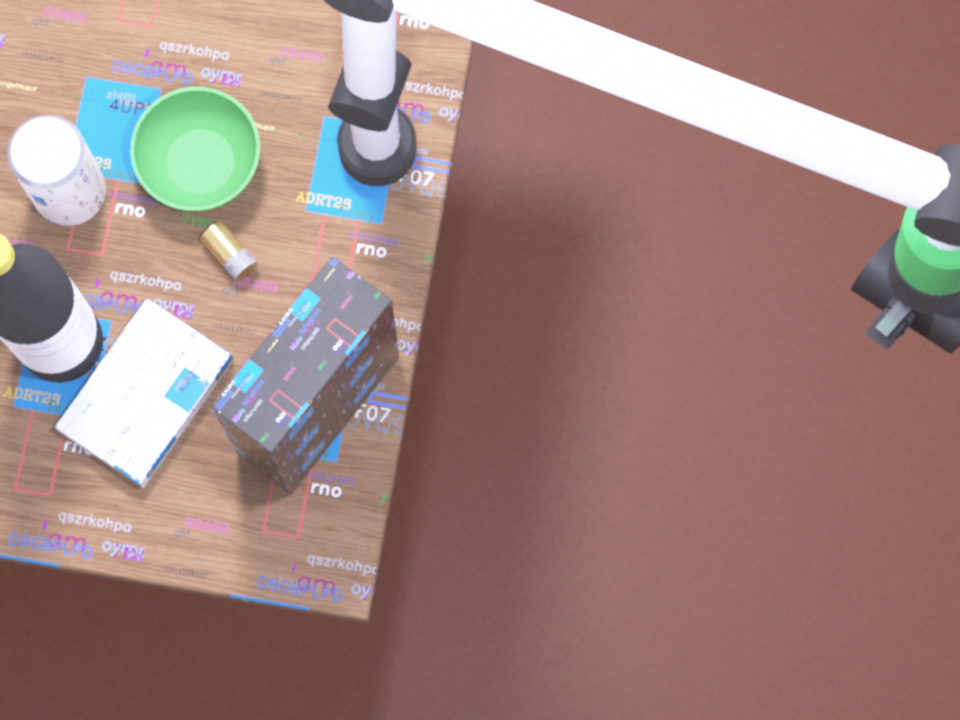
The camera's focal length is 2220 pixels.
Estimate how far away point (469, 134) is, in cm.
273.5
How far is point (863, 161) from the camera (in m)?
1.594
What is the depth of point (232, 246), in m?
1.967
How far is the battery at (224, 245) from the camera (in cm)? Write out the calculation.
Actual span ≈ 5.5 cm
Endpoints: (209, 227), (248, 274)
Span in pixels = sqrt((248 - 209)^2 + (274 - 227)^2) = 61 px
Depth = focal length * actual span / span in pixels = 2220 * 5.5 / 61 = 200.2 cm
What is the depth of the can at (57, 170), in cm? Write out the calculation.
Actual span ≈ 6.4 cm
Endpoints: (25, 191), (89, 150)
Span in pixels = sqrt((89 - 25)^2 + (191 - 150)^2) = 76 px
Depth = focal length * actual span / span in pixels = 2220 * 6.4 / 76 = 186.9 cm
